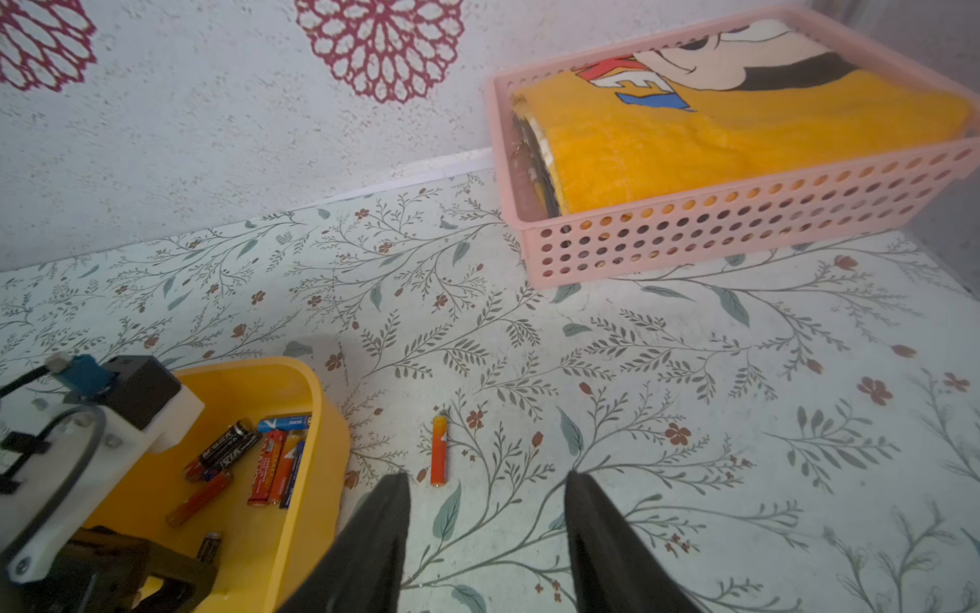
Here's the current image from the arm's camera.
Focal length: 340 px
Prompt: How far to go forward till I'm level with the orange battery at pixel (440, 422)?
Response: Still 12.7 cm.

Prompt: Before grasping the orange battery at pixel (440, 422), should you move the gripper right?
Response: No.

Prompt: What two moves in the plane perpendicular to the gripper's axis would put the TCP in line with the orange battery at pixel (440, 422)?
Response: Move 3.5 cm left and 10.1 cm down.

